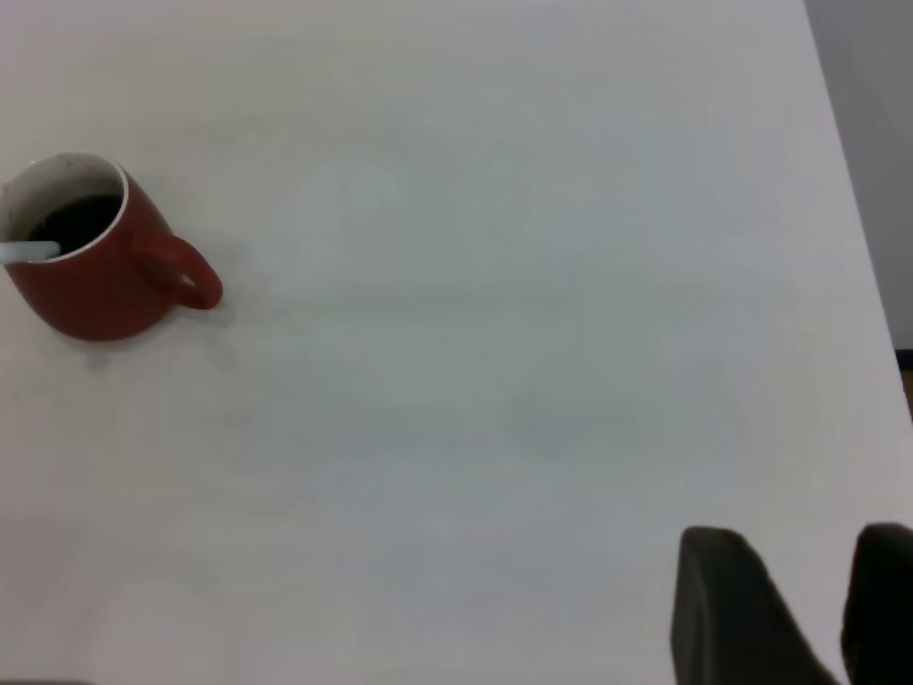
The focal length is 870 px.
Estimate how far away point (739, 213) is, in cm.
59.1
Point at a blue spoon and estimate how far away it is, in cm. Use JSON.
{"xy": [26, 253], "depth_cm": 50.4}
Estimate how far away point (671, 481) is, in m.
0.50
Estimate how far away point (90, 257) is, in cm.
49.3
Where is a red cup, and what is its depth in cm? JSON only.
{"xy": [101, 278], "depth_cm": 50.8}
